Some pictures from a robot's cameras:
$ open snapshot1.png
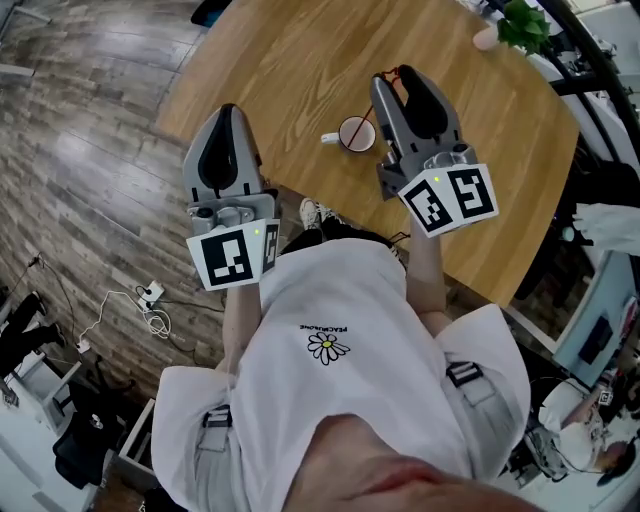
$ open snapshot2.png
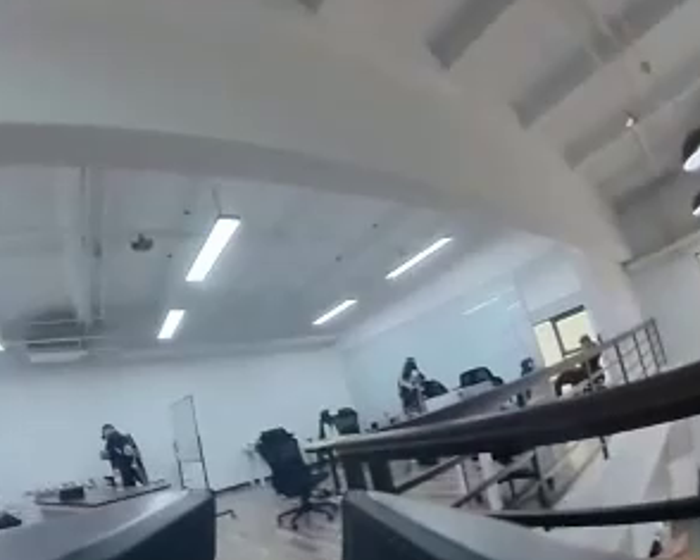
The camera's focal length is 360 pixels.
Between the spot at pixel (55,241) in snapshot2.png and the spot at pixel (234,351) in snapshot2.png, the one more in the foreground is the spot at pixel (55,241) in snapshot2.png.
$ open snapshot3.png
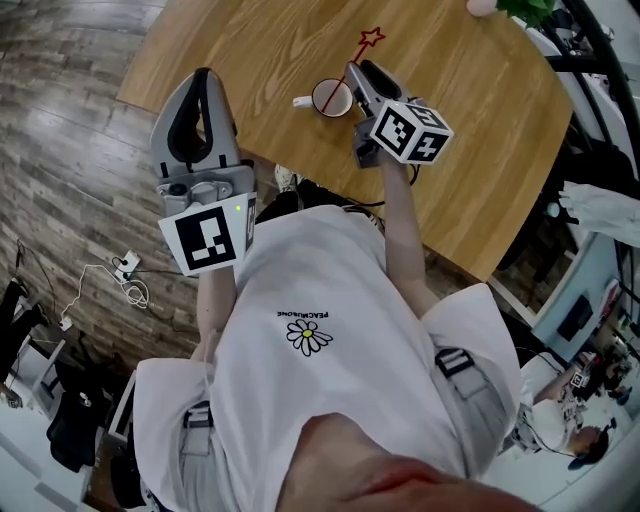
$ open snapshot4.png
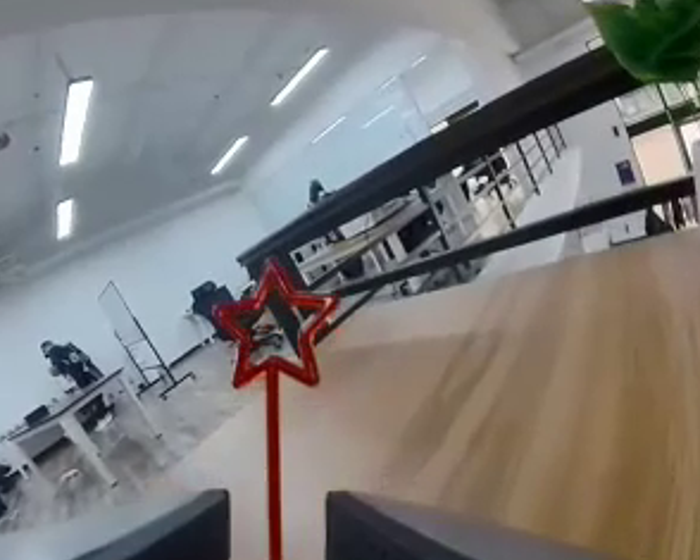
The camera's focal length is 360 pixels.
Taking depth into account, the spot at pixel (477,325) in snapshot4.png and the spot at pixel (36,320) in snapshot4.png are 19.5 ft apart.
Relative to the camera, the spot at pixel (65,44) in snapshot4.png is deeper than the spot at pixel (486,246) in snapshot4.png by 5.4 ft.
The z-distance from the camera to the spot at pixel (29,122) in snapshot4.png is 9.1 ft.
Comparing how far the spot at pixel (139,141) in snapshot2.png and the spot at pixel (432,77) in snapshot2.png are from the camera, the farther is the spot at pixel (432,77) in snapshot2.png.
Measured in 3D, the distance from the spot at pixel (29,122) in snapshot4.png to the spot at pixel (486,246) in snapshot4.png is 14.6 ft.
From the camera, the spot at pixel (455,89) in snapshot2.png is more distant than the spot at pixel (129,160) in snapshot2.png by 6.8 ft.
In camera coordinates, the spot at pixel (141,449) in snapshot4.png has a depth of 8.7 ft.
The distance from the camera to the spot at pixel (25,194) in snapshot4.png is 11.9 ft.
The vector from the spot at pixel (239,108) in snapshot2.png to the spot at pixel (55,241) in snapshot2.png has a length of 10.1 ft.
